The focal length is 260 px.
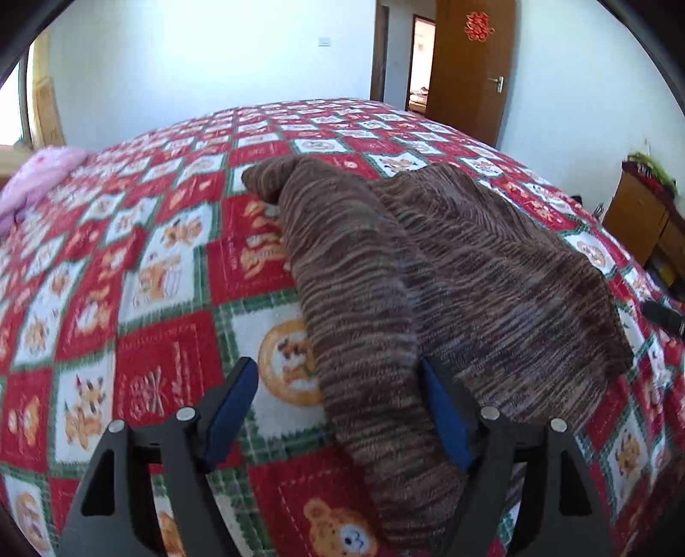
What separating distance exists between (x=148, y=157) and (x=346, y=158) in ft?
1.576

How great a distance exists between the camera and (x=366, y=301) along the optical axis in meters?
0.116

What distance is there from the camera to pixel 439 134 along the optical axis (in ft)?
1.736

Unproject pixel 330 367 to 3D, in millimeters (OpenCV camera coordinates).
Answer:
(-2, 32, 107)

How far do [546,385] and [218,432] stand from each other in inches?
6.57

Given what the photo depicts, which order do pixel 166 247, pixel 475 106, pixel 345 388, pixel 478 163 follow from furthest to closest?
pixel 475 106 → pixel 478 163 → pixel 166 247 → pixel 345 388

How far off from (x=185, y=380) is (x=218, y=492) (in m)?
0.064

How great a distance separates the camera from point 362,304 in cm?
11.6

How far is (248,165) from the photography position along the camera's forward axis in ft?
1.035

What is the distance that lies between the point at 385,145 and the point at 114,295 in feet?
1.466

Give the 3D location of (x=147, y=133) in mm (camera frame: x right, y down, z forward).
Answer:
(-842, -716, 787)

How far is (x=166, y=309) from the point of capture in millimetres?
155

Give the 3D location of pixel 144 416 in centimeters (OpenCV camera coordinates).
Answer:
(-10.5, 6.8, 10.3)

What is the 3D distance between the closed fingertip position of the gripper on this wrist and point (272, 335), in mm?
39

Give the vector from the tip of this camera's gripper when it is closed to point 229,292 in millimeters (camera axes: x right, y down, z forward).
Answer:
(-70, -34, 35)

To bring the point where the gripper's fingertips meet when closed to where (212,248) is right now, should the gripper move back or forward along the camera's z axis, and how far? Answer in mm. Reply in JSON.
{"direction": "forward", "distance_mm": 67}

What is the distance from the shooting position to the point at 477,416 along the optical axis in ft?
0.214

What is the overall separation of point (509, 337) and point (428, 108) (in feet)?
9.826

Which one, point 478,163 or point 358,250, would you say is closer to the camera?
point 358,250

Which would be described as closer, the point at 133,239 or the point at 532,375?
the point at 532,375

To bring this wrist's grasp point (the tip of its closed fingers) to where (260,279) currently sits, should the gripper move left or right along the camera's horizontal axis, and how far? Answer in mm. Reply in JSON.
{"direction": "left", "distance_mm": 51}

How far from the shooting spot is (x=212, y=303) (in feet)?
0.522

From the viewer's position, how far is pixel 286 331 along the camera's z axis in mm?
146

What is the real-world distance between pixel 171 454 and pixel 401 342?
9.4 cm

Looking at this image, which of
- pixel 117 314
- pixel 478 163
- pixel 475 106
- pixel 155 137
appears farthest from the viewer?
pixel 475 106

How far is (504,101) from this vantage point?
1.337 meters
